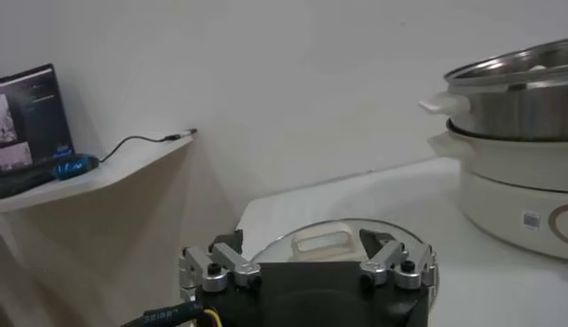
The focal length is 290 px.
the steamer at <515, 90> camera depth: 29.7 centimetres
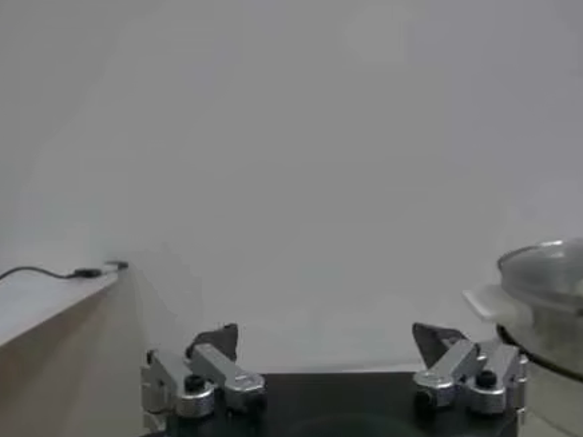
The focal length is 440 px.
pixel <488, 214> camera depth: 72.5 centimetres
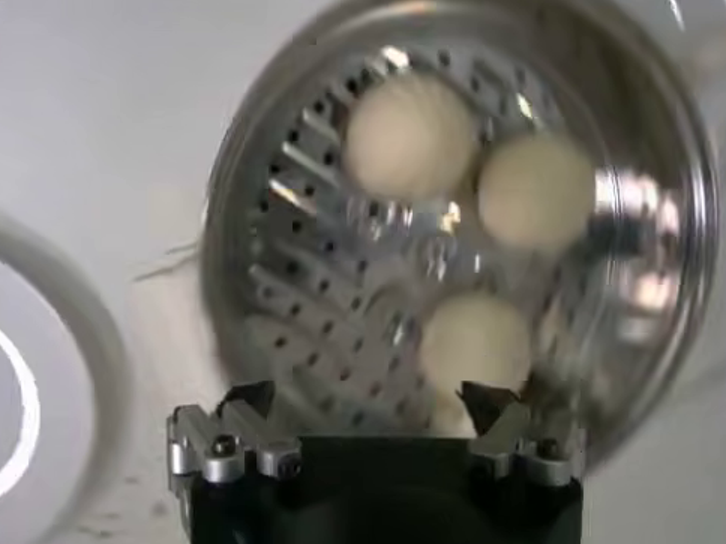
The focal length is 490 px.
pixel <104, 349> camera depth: 42.1 centimetres
